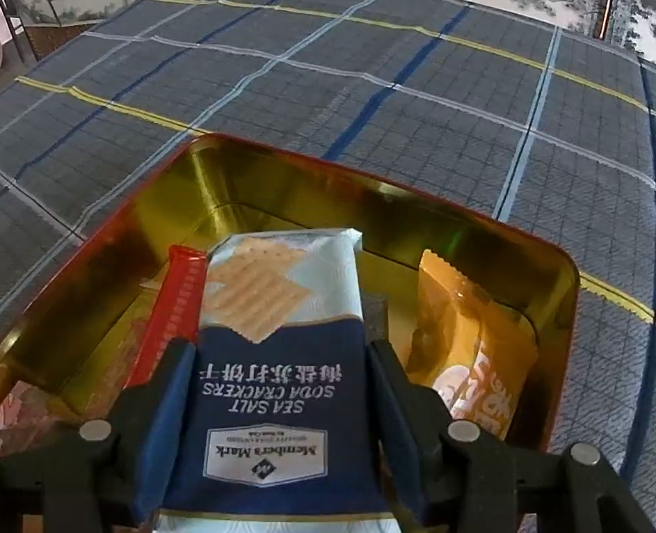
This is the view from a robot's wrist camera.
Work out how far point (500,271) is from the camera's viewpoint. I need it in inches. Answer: Approximately 6 inches.
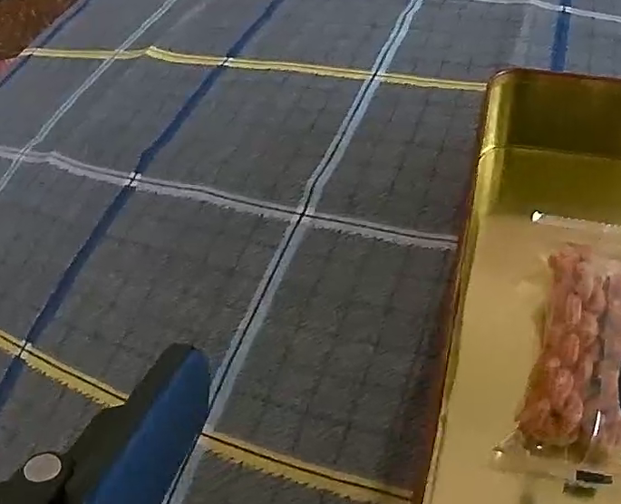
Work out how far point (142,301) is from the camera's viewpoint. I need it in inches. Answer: Approximately 10 inches.
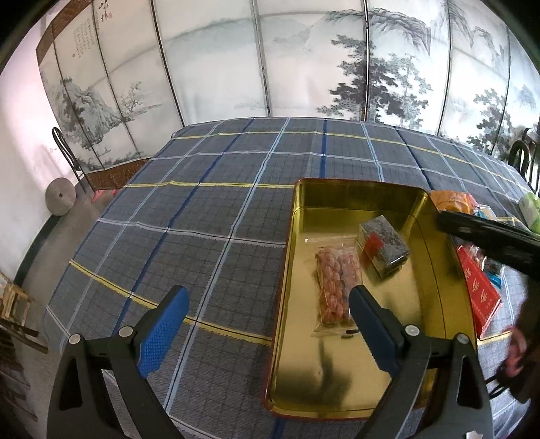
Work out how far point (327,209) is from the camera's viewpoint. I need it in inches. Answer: Approximately 11 inches.
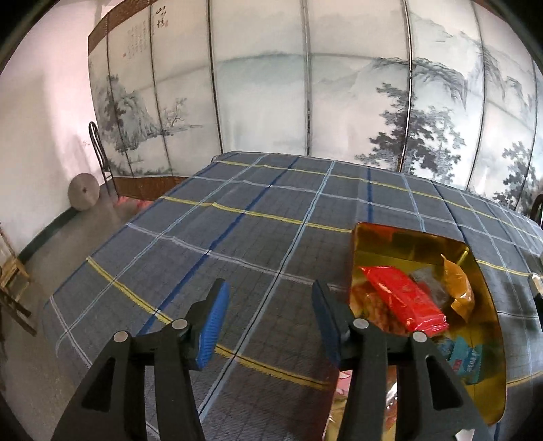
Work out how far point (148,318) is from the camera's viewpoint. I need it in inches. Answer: Approximately 7 inches.
